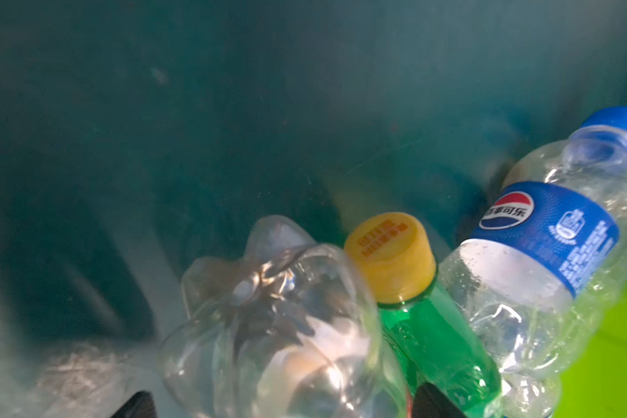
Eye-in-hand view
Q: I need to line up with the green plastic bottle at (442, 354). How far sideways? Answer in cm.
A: Right by 6.3 centimetres
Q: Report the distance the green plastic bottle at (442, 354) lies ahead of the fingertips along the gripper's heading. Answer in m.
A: 0.020 metres
